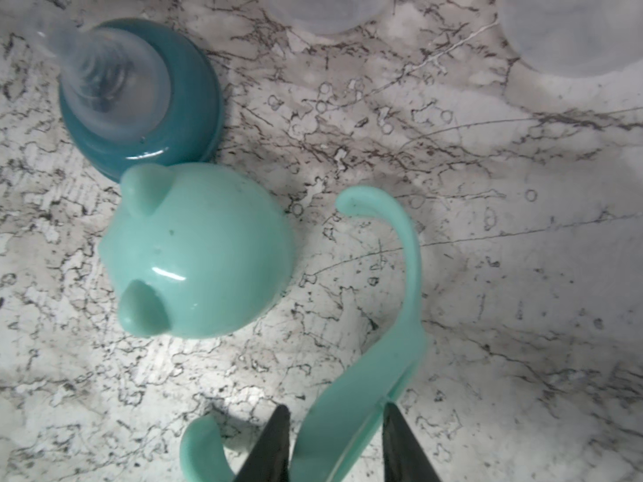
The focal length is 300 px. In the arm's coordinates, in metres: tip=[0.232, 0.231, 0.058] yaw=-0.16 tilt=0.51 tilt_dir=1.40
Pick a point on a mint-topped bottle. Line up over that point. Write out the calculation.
Mint-topped bottle: at (140, 90)
Where the gripper would land: (338, 425)
Offset right in the image ≈ -0.079 m
Offset up in the image ≈ 0.113 m
Image right, in the arm's axes = (cos(yaw), sin(yaw)) = (cos(-0.16), sin(-0.16)) = (0.987, -0.159)
Image up, in the arm's axes = (-sin(yaw), cos(yaw)) = (0.159, 0.987)
Move = offset right · image right + offset up · image up = -0.079 · (0.987, -0.159) + 0.113 · (0.159, 0.987) = (-0.060, 0.124) m
Goal = tip + move = (0.232, 0.231) + (-0.060, 0.124) = (0.172, 0.355) m
Distance to move = √((-0.060)² + 0.124²) = 0.138 m
Lined up already (within 0.02 m)? 0.138 ≥ 0.02, so no
